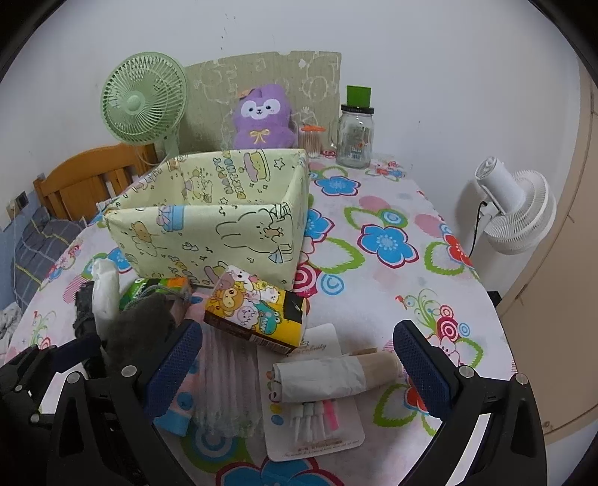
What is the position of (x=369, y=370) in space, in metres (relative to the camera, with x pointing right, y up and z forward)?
(0.052, -0.081, 0.145)

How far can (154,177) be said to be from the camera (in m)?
0.24

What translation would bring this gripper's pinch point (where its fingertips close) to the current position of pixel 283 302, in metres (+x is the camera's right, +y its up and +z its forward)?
(-0.012, -0.001, 0.054)

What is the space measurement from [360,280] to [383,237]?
88mm

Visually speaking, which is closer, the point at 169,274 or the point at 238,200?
the point at 169,274

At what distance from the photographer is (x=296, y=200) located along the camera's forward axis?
0.18 m

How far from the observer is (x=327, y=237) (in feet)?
0.95

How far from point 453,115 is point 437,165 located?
172mm

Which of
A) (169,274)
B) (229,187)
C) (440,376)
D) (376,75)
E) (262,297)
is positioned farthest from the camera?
(376,75)

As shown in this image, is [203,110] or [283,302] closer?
[283,302]

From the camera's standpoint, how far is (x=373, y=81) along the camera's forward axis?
436 millimetres

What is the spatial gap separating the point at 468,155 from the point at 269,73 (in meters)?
0.63

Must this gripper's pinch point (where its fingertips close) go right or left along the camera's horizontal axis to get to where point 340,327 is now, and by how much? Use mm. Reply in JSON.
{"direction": "right", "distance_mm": 37}

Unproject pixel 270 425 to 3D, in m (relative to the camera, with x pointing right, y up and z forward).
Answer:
(-0.019, -0.120, 0.131)

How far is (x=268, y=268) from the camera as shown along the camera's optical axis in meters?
0.20

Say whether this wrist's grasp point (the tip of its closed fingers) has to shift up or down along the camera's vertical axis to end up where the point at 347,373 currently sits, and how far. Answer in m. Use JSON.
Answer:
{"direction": "down", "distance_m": 0.045}

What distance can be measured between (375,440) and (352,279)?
0.16m

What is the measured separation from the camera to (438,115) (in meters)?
0.46

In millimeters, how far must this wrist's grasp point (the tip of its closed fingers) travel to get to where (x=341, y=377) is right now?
56

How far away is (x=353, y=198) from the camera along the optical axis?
14.38 inches

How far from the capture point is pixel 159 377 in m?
0.06

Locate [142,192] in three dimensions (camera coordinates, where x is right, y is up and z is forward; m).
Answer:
(-0.187, 0.078, 0.225)

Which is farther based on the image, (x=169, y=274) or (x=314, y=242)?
(x=314, y=242)

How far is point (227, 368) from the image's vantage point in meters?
0.17

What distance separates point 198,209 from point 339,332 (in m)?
0.15

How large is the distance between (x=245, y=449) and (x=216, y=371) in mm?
69

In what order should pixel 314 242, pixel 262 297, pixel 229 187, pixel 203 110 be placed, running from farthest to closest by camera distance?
pixel 203 110 → pixel 229 187 → pixel 314 242 → pixel 262 297
